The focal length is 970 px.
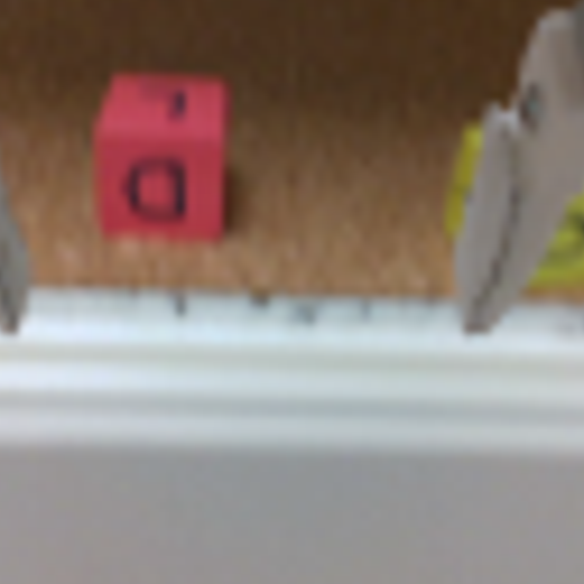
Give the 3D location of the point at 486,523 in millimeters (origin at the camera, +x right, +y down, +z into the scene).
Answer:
(49, 59, 252)

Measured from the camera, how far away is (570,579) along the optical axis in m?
0.263

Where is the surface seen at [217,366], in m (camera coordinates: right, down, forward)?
(-0.019, 0.019, 0.248)

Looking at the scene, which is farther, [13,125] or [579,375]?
[13,125]

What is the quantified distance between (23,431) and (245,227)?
8.5 centimetres

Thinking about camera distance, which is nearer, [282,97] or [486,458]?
[486,458]

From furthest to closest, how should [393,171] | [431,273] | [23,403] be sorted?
1. [393,171]
2. [431,273]
3. [23,403]

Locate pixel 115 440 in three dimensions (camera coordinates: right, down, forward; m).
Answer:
(-0.043, 0.037, 0.240)

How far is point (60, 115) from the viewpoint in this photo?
0.308 meters

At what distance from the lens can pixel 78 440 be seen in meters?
0.239

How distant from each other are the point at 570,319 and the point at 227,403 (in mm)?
98

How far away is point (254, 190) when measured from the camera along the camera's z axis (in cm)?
29.2

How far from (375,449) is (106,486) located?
0.066 meters

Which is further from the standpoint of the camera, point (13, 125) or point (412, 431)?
point (13, 125)

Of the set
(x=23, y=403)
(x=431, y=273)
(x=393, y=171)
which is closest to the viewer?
(x=23, y=403)

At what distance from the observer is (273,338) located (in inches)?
10.06

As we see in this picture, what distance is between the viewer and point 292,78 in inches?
13.27

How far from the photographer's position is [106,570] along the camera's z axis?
24.8 cm

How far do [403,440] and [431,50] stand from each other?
172mm

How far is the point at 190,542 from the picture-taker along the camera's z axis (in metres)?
0.246

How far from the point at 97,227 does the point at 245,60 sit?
10.2cm

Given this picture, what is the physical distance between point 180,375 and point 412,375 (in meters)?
0.060

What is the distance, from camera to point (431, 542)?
0.253 meters
